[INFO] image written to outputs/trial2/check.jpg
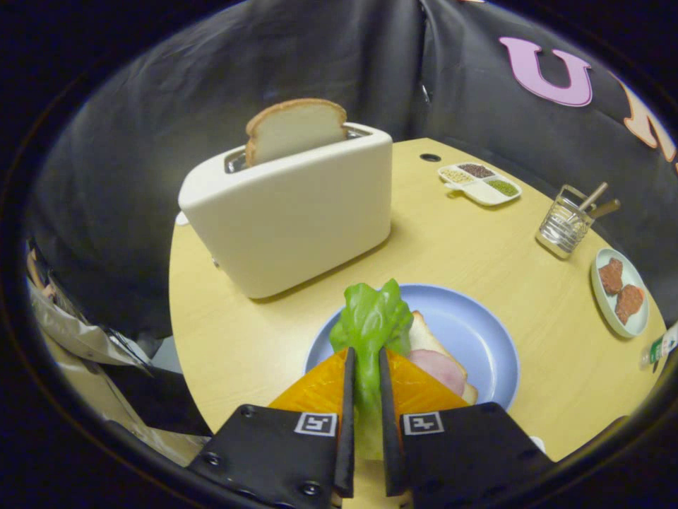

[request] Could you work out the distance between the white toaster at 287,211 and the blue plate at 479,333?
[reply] 9.1 inches
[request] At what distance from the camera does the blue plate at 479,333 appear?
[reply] 7.6 inches
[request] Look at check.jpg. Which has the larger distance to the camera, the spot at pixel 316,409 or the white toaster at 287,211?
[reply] the white toaster at 287,211
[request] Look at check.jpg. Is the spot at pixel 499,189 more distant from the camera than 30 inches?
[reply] no
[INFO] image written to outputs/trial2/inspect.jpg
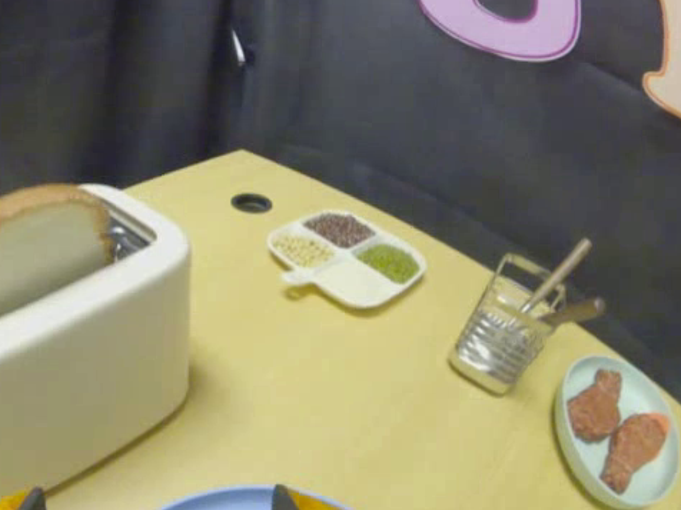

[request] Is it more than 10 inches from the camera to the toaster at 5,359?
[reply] no
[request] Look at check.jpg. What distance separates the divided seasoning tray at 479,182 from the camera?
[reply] 15.2 inches
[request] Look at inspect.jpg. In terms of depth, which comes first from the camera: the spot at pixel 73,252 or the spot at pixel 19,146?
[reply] the spot at pixel 73,252
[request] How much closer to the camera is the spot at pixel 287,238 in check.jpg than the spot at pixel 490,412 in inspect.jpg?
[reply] 7.6 inches
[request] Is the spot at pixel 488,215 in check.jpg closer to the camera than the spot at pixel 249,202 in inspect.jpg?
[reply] yes
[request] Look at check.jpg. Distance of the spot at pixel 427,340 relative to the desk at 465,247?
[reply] 7.4 inches
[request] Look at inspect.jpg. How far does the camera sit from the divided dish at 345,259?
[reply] 21.1 inches
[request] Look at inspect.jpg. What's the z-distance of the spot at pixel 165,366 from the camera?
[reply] 10.8 inches
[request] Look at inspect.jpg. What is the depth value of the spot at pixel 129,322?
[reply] 8.6 inches
